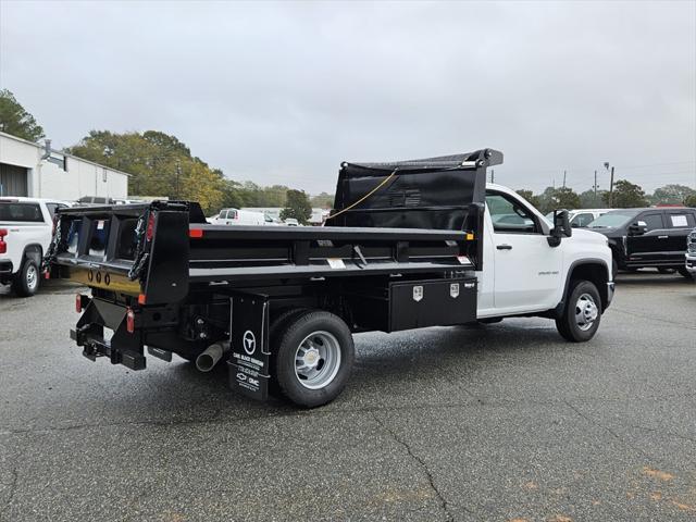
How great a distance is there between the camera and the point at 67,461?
3.66m

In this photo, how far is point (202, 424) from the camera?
4367 mm

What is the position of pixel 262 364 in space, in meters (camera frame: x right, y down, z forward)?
(-0.63, 0.77, 4.27)

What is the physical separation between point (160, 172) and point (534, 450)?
72.5 m

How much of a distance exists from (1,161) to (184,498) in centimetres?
3269

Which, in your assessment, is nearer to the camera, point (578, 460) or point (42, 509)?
point (42, 509)

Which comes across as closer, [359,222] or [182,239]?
[182,239]

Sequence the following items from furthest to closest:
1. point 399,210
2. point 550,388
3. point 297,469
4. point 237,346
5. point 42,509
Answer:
point 399,210 → point 550,388 → point 237,346 → point 297,469 → point 42,509

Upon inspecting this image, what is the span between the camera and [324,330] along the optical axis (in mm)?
4730

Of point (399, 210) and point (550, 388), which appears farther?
point (399, 210)

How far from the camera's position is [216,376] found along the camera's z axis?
5.66 m

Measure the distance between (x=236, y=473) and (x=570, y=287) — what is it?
5217 millimetres

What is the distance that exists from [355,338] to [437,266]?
7.72 ft

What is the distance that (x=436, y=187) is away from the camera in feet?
21.3

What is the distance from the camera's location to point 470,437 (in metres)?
4.17

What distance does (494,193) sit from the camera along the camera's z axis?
6590 millimetres

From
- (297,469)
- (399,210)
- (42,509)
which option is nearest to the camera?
(42,509)

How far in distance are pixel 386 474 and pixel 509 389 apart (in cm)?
222

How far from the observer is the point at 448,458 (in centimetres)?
381

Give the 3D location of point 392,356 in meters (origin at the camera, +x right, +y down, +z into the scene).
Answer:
(0.51, 1.10, 6.63)

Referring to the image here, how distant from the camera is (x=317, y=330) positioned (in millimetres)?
4668

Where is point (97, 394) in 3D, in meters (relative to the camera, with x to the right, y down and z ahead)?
(-2.20, 1.17, 5.04)

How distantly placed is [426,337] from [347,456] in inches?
159
